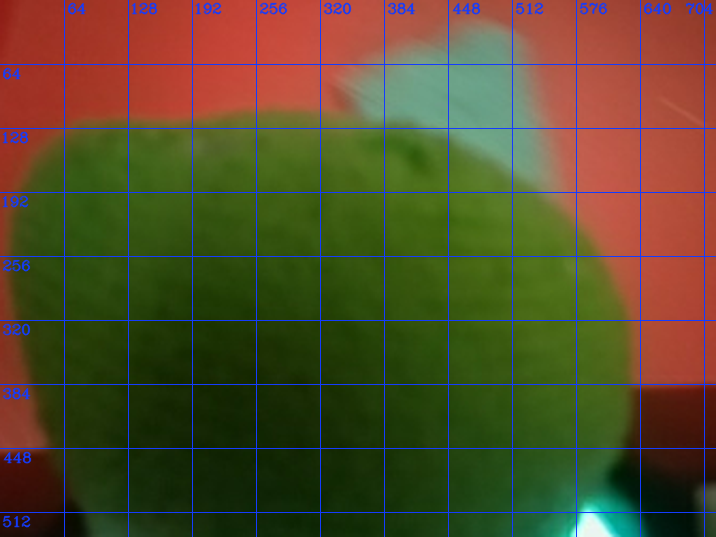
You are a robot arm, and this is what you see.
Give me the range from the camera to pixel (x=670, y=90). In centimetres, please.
approx. 22.5 cm
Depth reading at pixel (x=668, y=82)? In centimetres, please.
approx. 22.4 cm
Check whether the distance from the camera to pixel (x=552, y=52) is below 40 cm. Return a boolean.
true
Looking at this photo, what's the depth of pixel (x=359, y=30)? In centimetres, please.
approx. 21.9 cm
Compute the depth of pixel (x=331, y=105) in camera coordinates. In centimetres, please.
approx. 22.1 cm
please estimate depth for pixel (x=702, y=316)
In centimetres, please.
approx. 23.5 cm
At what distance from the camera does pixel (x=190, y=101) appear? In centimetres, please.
approx. 22.1 cm
